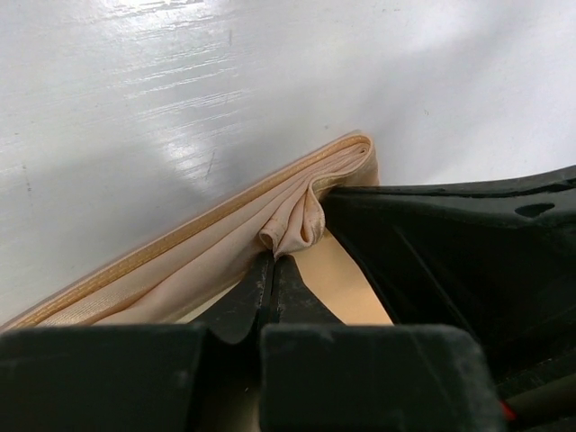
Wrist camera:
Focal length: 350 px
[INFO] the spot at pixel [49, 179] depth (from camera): 96 millimetres
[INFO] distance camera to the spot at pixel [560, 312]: 91 millimetres
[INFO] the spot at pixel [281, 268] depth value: 119 millimetres
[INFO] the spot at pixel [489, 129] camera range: 214 millimetres
